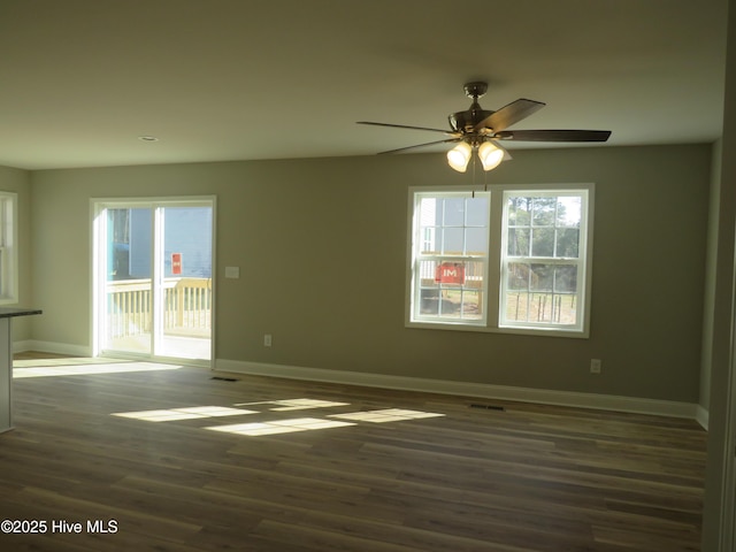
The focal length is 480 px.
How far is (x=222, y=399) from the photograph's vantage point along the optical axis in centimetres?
454

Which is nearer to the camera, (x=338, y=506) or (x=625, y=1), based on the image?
(x=625, y=1)

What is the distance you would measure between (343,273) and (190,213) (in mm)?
2127

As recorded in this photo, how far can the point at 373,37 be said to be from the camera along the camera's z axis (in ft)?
7.48

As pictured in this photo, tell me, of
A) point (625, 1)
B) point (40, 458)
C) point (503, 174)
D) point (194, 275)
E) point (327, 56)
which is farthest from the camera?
point (194, 275)

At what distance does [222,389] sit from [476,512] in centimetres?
307

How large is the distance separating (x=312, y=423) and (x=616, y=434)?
2471mm

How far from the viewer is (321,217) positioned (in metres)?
5.22

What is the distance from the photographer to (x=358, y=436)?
12.1 ft

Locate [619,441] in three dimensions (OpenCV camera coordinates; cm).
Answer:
(195, 128, 371)

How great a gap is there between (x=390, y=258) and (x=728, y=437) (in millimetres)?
3698

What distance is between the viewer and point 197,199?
567cm

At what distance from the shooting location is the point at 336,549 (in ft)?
7.48

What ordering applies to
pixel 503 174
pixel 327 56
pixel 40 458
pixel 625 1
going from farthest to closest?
1. pixel 503 174
2. pixel 40 458
3. pixel 327 56
4. pixel 625 1

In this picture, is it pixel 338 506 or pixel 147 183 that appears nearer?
pixel 338 506

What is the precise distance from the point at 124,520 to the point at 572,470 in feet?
8.88

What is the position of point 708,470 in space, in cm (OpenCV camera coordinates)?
(119, 68, 167)

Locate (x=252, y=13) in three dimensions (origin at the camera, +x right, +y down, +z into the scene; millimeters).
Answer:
(-501, -1138, 2070)

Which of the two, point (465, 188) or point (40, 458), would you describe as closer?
point (40, 458)

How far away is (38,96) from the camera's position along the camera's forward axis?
3262 millimetres

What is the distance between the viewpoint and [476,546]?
232cm

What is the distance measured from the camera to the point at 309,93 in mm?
3102

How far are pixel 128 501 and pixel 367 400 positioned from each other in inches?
92.4
